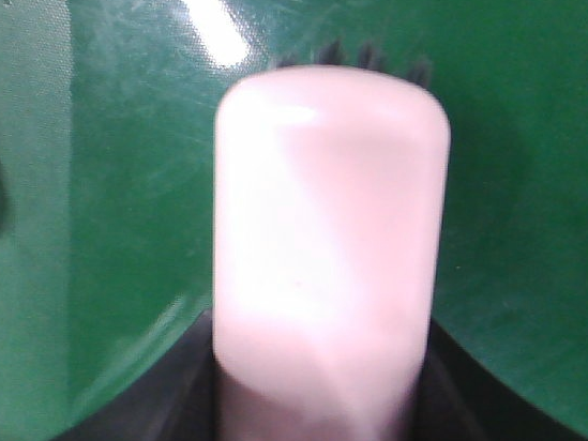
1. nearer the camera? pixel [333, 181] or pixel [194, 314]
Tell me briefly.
Of pixel [333, 181] and pixel [194, 314], the lower depth value goes to pixel [333, 181].
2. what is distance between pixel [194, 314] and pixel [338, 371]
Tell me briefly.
Pixel [338, 371] lies at a distance from pixel [194, 314] of about 14.4 cm.
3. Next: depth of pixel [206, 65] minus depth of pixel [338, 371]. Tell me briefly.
Taking pixel [338, 371] as the reference, pixel [206, 65] is farther away by 9.7 cm.
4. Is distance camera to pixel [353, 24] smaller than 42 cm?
Yes.
